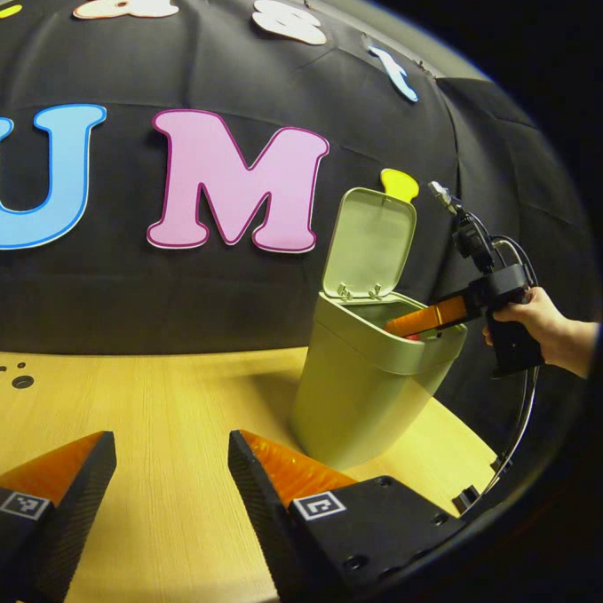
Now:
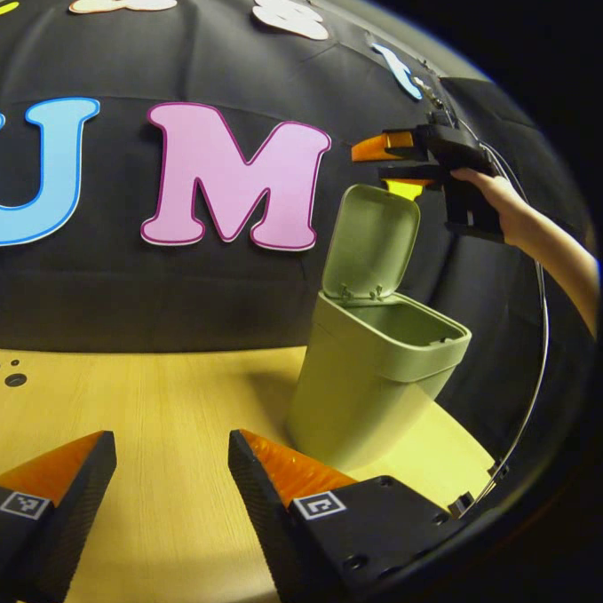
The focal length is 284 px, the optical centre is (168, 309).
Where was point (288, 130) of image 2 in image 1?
[287, 136]
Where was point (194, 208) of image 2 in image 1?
[198, 212]
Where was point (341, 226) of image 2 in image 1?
[340, 228]
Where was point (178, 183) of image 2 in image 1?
[183, 188]
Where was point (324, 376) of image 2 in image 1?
[325, 375]
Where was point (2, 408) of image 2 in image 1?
[9, 409]
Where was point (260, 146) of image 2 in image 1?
[261, 152]
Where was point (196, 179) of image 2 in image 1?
[200, 184]
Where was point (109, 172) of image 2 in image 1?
[115, 178]
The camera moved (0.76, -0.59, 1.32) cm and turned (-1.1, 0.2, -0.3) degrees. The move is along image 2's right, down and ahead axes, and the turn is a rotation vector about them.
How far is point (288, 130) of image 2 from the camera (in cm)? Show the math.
In image 1: (287, 136)
Lens distortion: too large to triangulate
Estimated depth ≈ 39.6 cm
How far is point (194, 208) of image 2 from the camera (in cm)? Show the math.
In image 1: (198, 212)
Lens distortion: too large to triangulate
Estimated depth ≈ 46.3 cm
